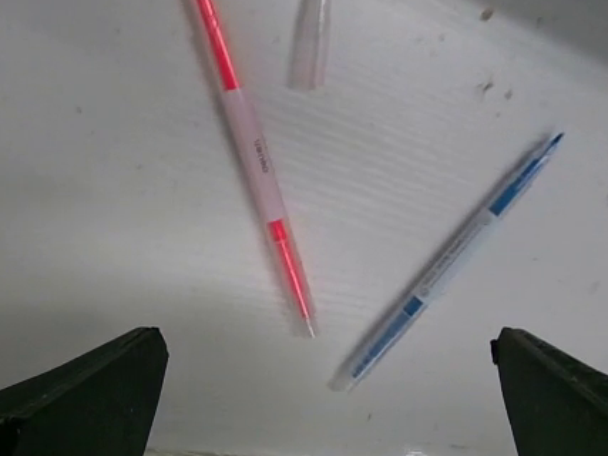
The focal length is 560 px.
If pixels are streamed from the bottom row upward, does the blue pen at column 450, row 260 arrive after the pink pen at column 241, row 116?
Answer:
no
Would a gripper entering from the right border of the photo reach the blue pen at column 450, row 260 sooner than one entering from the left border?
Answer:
yes
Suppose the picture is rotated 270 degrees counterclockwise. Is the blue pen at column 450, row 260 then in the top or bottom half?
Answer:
bottom
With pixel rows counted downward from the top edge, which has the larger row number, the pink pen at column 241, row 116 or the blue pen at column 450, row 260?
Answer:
the blue pen
